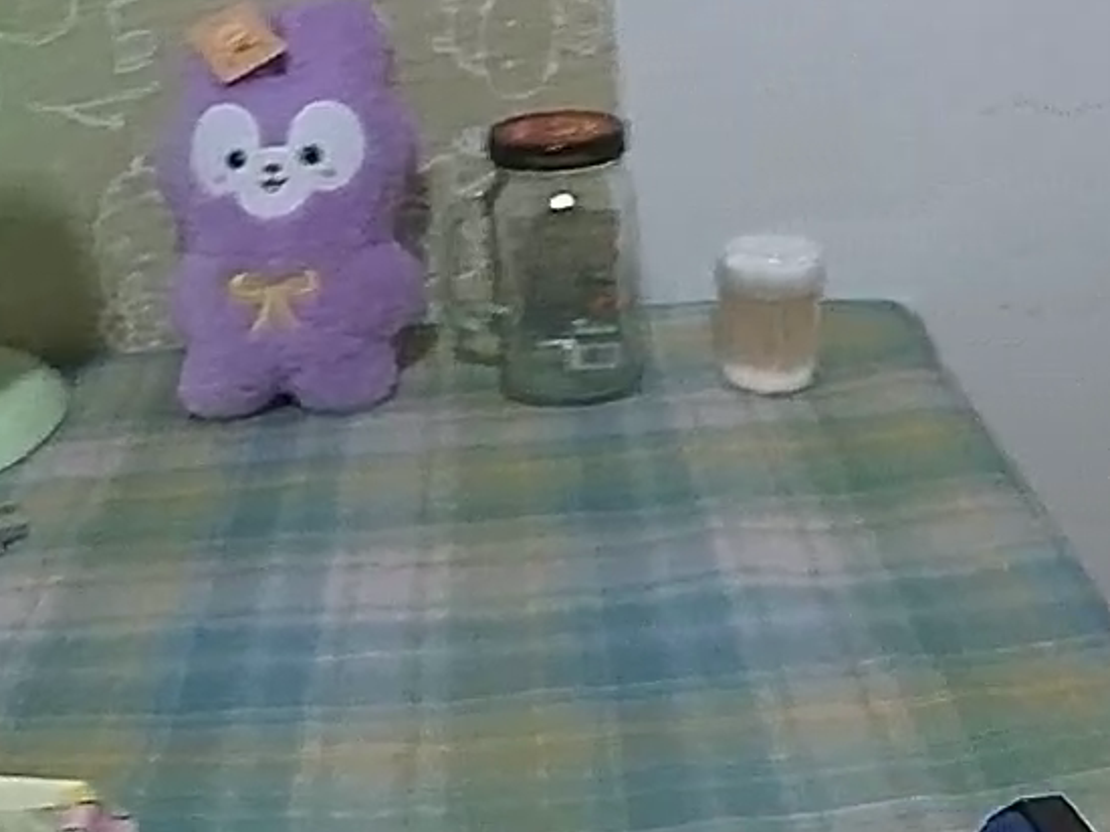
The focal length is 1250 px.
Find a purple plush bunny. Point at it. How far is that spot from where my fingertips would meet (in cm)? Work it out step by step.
Where the fingertips would meet: pixel (463, 796), depth ~ 12.9 cm
Purple plush bunny: pixel (287, 168), depth ~ 63.6 cm
Ahead = object depth - fingertip depth = 63.6 - 12.9 = 50.7 cm
Right of the fingertips ~ -8.7 cm
Down from the fingertips ~ -18.5 cm
Distance = sqrt(ahead**2 + right**2 + down**2) = sqrt(50.7**2 + (-8.7)**2 + (-18.5)**2) = 54.7 cm
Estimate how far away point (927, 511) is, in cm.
53.2
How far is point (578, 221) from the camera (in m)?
0.62
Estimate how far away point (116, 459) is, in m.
0.65
